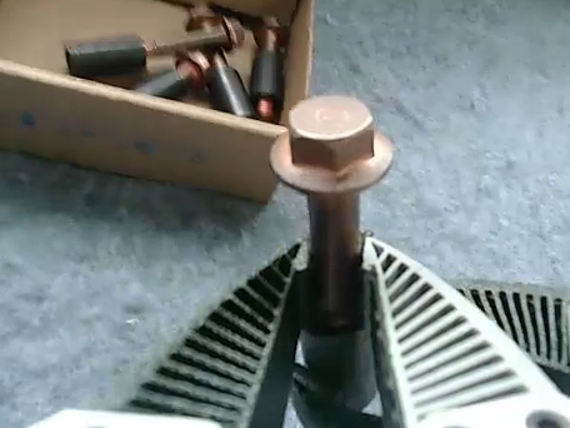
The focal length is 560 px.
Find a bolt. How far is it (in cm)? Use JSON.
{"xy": [333, 147], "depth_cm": 9.6}
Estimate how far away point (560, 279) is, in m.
0.315
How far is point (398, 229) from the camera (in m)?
0.293
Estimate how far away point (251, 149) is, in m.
0.240
